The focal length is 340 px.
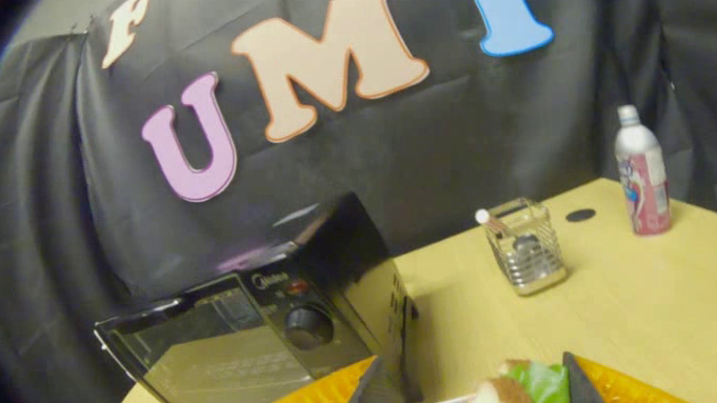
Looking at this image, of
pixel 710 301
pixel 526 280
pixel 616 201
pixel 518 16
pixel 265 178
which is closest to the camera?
pixel 710 301

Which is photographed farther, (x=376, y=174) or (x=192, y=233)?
(x=192, y=233)

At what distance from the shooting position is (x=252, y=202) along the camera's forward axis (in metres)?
0.809

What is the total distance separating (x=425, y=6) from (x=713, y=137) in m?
0.787

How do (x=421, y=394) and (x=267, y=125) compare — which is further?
(x=267, y=125)

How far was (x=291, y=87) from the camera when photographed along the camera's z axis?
720 mm

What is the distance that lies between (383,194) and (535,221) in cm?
42.8

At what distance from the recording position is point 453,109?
67.8 centimetres

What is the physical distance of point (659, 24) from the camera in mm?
506

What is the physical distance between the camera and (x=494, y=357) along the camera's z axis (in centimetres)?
28.5

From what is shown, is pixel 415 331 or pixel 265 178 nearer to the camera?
pixel 415 331

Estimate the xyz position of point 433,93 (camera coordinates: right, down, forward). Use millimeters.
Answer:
(141, -260, 676)

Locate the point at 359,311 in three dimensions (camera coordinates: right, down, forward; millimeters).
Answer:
(-3, 102, 270)

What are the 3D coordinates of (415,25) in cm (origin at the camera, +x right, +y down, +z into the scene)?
(8.7, -42.8, 64.2)

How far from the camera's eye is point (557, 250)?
35.4 cm

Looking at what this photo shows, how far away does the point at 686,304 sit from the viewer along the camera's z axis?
199 mm

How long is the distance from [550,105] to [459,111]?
7.89 inches

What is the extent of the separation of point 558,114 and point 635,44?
32.2 cm

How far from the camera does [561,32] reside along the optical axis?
578 millimetres

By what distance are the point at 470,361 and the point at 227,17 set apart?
3.086 ft

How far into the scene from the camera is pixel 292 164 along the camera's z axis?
76.8 cm

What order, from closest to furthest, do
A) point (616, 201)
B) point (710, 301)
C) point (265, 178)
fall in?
point (710, 301) → point (616, 201) → point (265, 178)

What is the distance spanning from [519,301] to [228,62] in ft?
2.687
